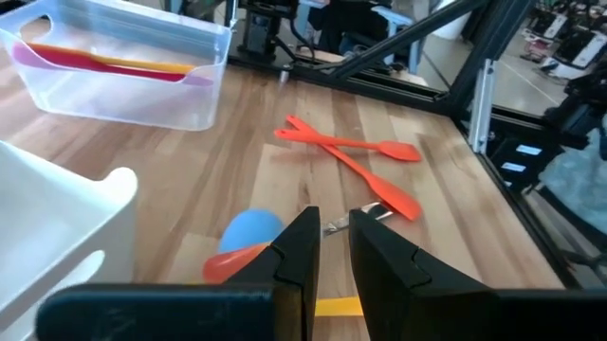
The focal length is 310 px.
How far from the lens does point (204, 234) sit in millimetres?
248

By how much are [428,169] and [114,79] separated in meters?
0.377

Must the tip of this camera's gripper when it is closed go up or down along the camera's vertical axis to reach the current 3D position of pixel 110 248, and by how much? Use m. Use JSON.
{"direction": "down", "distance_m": 0.021}

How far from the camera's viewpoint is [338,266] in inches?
10.05

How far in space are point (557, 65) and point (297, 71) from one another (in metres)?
5.338

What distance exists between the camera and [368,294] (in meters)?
0.082

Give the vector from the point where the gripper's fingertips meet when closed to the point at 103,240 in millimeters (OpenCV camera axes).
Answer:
(-110, 14, 41)

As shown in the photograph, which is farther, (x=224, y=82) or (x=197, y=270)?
(x=224, y=82)

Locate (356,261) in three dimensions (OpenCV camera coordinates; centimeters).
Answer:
(1.5, 2.7, 9.4)

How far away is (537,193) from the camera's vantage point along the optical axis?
206.9 cm

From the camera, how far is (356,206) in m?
0.316

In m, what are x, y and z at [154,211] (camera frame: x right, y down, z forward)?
(-0.125, 0.032, 0.252)

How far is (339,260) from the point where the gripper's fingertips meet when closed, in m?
0.161

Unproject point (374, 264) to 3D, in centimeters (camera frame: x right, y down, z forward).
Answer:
(1.7, 2.3, 7.6)

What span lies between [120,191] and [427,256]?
16.4 cm

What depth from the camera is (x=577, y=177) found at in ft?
6.016

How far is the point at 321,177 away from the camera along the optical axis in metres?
0.339

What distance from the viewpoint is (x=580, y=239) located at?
70.75 inches

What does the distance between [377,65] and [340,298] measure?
534 mm

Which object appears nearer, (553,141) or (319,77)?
(319,77)

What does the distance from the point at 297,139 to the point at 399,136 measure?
175mm

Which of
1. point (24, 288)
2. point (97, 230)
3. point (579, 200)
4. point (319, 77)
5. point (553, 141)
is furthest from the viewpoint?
point (579, 200)

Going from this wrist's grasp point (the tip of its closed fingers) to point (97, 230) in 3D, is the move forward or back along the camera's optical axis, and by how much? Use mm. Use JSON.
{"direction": "forward", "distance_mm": 33}

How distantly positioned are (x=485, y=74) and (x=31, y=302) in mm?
581

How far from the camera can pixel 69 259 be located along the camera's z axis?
0.435ft

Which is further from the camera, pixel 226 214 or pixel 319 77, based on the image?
pixel 319 77

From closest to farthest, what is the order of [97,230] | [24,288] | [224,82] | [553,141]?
1. [24,288]
2. [97,230]
3. [224,82]
4. [553,141]
